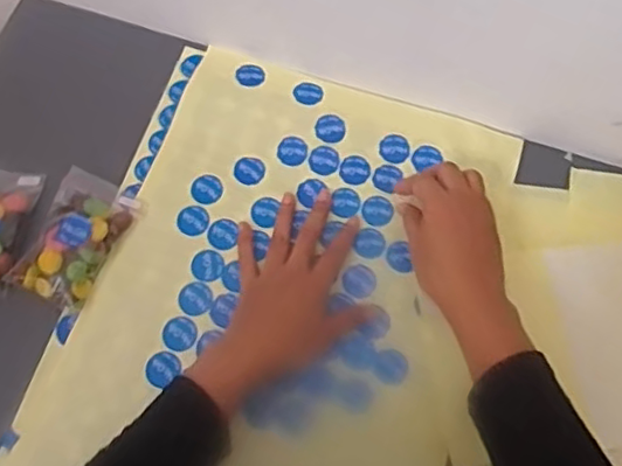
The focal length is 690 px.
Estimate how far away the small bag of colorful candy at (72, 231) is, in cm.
60.6
